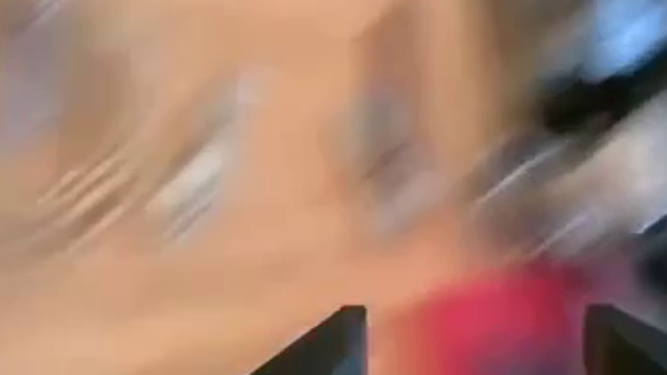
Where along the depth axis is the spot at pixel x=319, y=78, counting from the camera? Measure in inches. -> Roughly 18.3 inches from the viewpoint.
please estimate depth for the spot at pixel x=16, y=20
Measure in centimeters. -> I'd estimate 33.1 centimeters.
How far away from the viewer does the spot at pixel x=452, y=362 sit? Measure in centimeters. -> Approximately 49.8 centimeters.
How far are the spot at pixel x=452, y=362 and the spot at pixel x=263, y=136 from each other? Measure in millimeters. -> Looks like 237 millimeters.
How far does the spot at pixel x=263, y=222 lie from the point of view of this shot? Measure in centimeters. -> I'd say 40.4 centimeters.
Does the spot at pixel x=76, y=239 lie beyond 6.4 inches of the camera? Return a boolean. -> True
